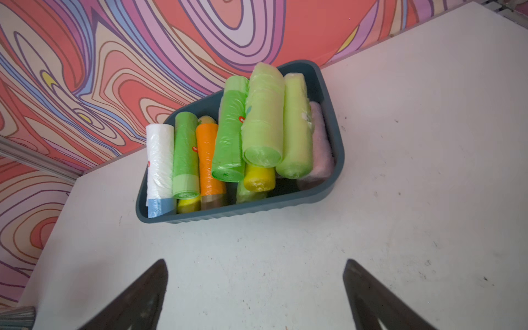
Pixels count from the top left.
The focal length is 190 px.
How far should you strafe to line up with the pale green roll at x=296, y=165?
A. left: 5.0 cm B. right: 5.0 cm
B. right: 5.0 cm
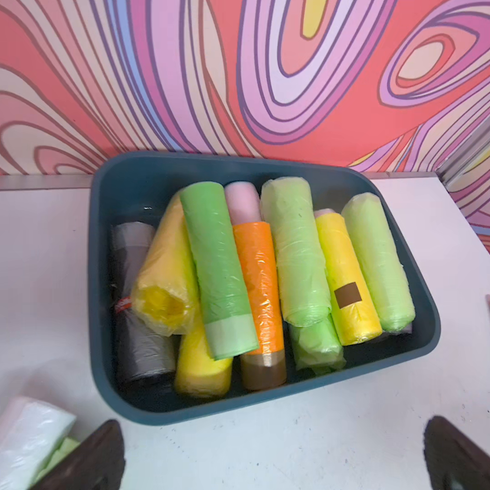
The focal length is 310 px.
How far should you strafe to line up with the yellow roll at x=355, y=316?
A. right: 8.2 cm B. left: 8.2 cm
A. right: 8.2 cm
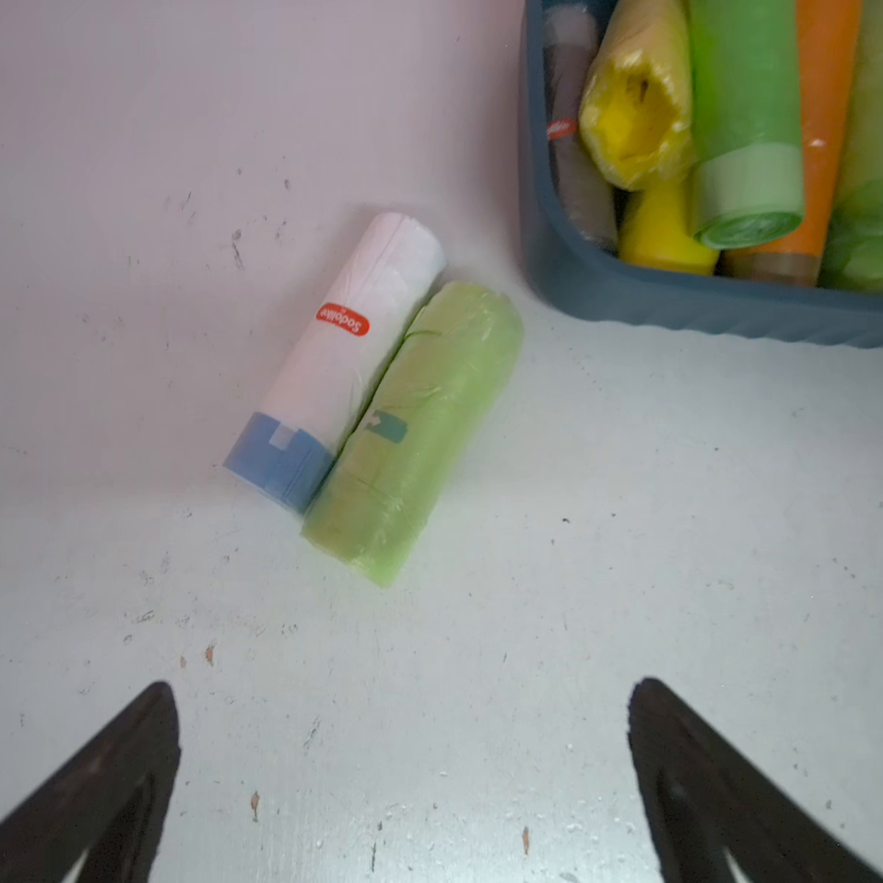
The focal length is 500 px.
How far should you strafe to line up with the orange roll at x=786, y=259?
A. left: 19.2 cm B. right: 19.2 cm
B. right: 19.2 cm
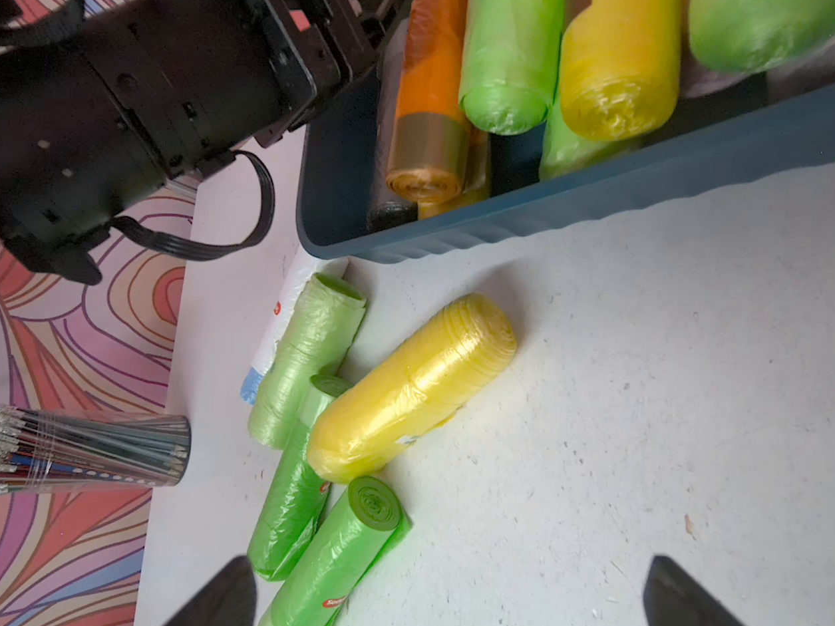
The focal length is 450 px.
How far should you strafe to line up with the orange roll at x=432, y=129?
Left: 1.1 cm.
